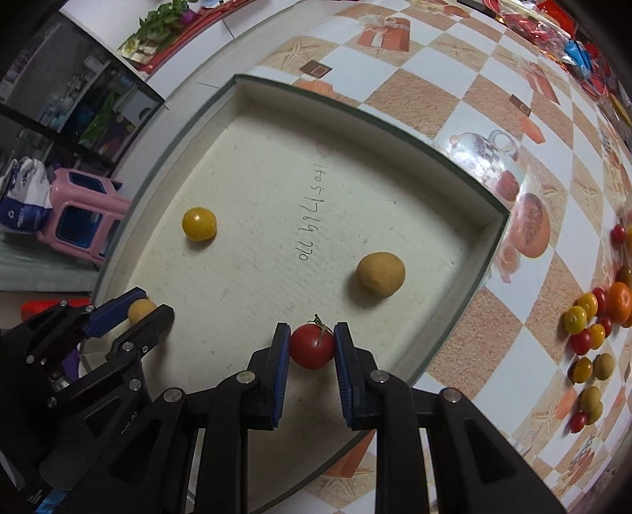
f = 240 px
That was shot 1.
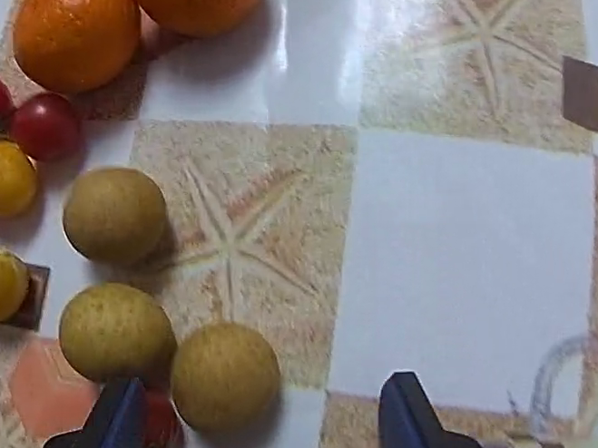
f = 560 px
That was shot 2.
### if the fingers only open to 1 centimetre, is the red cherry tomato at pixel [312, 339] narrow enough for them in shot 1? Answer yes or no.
no

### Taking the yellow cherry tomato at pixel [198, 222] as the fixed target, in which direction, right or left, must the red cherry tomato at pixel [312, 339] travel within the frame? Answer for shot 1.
left

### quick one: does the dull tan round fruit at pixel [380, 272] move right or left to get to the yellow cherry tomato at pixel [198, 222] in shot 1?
left

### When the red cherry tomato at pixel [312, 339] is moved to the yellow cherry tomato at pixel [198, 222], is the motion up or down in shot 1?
up

